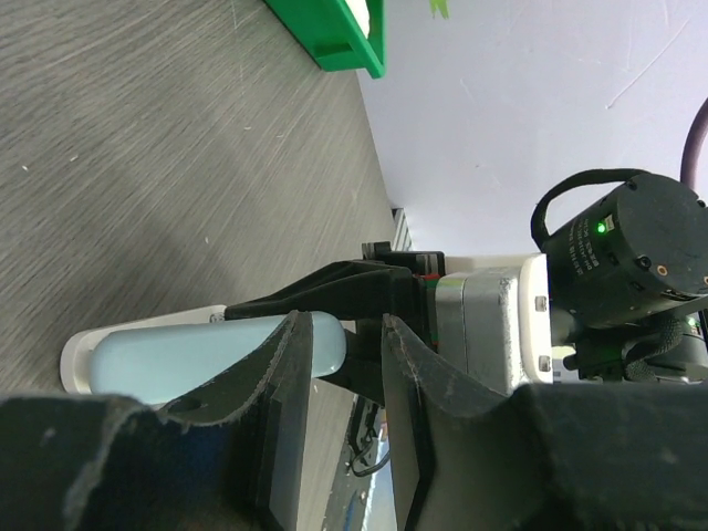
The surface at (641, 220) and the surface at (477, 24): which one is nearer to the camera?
surface at (641, 220)
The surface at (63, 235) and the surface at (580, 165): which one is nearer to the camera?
surface at (63, 235)
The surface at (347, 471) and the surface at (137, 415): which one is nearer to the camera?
surface at (137, 415)
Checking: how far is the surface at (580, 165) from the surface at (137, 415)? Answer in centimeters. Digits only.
70.5
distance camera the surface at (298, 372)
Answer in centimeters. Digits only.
10.6
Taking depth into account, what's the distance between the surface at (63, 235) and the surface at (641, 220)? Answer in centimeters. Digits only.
23.7
